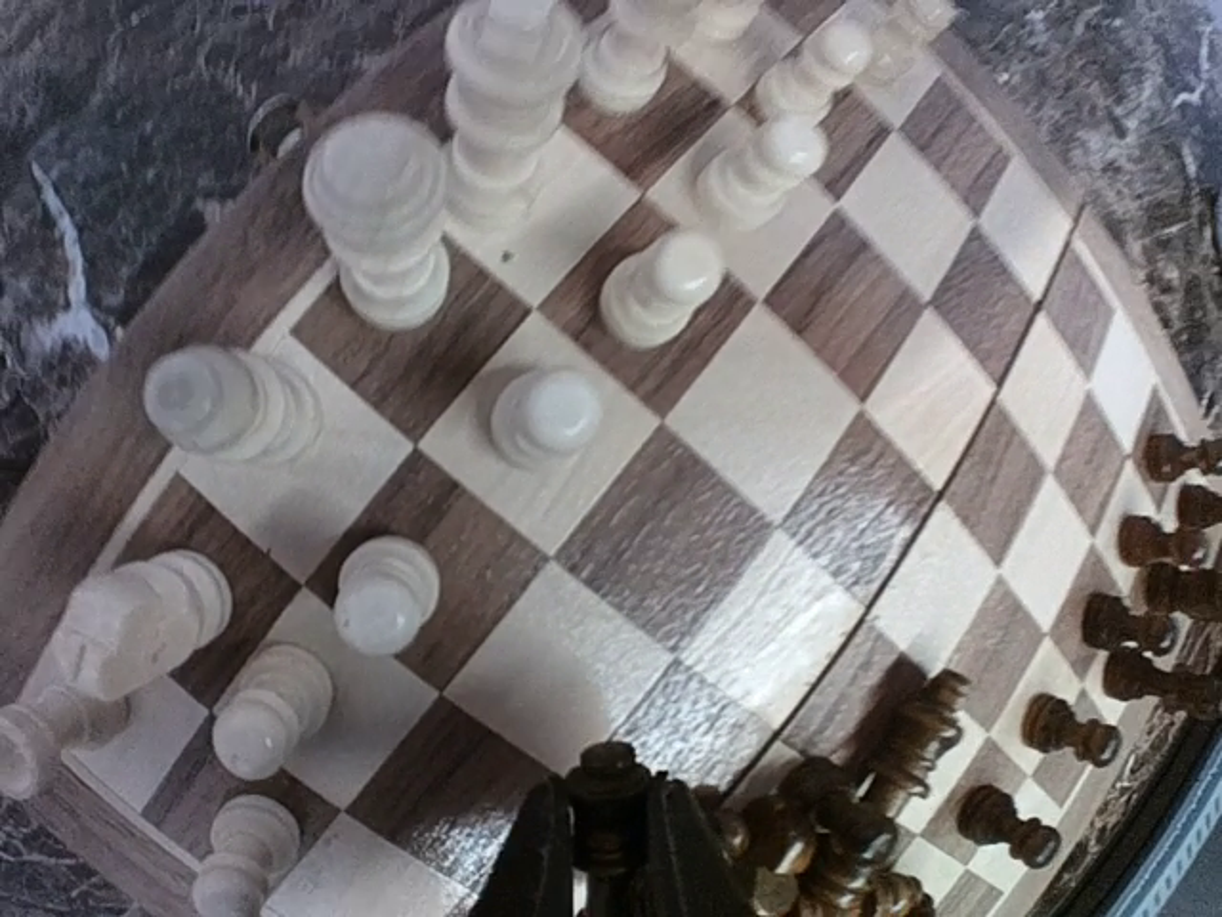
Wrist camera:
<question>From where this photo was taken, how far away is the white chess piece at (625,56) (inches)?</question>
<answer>3.9 inches.</answer>
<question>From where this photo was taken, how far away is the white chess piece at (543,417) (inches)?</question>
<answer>3.3 inches.</answer>
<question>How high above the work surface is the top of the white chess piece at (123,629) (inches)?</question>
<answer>2.5 inches.</answer>
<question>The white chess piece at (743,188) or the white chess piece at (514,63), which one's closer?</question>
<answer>The white chess piece at (514,63).</answer>
